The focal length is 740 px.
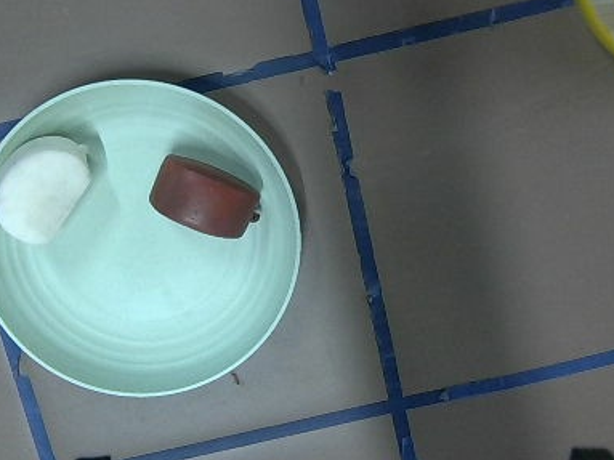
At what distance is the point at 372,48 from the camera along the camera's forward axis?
461 millimetres

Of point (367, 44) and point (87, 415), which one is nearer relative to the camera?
point (367, 44)

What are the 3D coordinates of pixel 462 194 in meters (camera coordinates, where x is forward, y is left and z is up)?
(0.486, -0.101, 0.023)

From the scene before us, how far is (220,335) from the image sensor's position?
1.603 feet

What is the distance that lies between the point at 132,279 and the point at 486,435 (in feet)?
0.879

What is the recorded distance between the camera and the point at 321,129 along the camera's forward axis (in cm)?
47.1

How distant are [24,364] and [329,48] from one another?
29.1 cm

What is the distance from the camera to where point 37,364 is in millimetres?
498

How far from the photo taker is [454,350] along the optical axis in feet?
1.679

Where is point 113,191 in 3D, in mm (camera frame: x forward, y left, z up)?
(468, 124, 25)

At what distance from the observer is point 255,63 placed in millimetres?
459

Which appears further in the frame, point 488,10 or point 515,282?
point 515,282

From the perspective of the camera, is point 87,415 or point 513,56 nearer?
point 513,56

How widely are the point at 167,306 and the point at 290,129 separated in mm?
143

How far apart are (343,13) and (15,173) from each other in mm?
225

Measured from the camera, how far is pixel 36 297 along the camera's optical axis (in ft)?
1.565

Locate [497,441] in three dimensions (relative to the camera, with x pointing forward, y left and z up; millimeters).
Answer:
(530, -133, -148)

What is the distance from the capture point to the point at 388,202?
485 mm

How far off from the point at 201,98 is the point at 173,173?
0.160 ft

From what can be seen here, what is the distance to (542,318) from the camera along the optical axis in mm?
510

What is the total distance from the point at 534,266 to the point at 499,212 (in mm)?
45
